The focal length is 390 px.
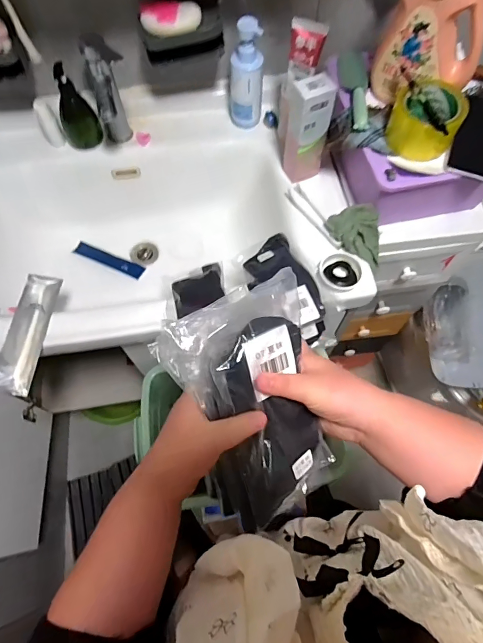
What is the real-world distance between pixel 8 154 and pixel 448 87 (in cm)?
78.3

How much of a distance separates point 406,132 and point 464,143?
0.632 feet

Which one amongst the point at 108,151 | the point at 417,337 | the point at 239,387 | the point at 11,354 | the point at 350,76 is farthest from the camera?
the point at 417,337

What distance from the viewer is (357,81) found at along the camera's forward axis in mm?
661

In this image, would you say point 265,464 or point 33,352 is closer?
point 265,464

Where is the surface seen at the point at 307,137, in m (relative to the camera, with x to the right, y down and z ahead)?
(0.110, -0.305, 0.652)

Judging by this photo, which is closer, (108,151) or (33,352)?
(33,352)

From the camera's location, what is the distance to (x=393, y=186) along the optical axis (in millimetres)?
597

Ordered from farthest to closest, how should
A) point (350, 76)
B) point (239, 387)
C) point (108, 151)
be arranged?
point (108, 151) > point (350, 76) > point (239, 387)

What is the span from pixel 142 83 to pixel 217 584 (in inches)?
33.07

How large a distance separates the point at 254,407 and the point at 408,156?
1.661 feet

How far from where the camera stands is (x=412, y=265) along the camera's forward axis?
79.6 centimetres

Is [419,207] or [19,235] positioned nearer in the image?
[419,207]

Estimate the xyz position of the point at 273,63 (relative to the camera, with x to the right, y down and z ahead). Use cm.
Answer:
(6.4, -52.4, 79.7)

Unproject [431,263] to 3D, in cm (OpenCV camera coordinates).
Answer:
(37.8, -11.5, 78.4)

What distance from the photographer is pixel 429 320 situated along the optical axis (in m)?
0.926

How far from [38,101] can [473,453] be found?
854 mm

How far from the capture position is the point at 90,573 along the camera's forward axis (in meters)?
0.281

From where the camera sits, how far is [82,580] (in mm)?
279

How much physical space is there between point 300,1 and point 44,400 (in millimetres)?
1081

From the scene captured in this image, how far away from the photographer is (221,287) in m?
0.656

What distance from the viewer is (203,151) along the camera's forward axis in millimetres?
817

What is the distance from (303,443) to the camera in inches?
13.75
